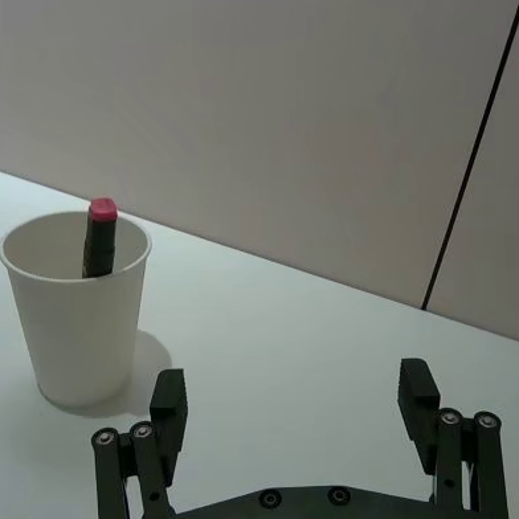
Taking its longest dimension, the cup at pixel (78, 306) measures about thirteen centimetres.
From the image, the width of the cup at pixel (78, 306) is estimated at seven centimetres.
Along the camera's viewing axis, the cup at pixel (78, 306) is thirty centimetres out.
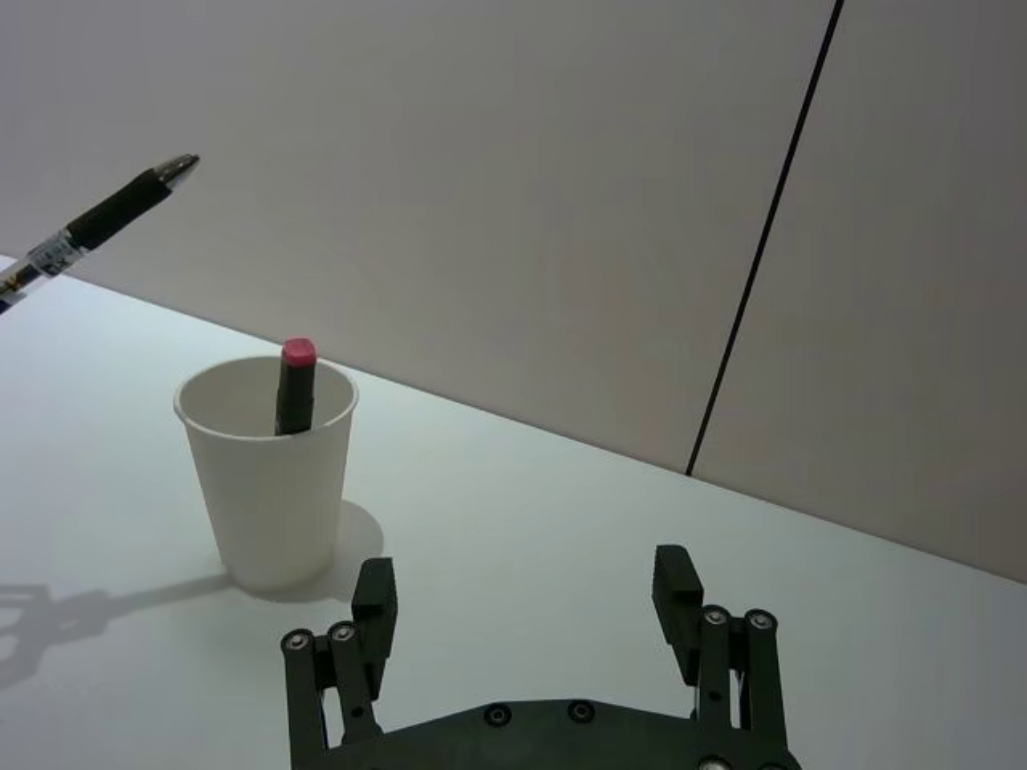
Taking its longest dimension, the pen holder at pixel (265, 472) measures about thirteen centimetres.
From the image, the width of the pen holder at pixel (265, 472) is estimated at seven centimetres.
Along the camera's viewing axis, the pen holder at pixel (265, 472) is thirty centimetres out.
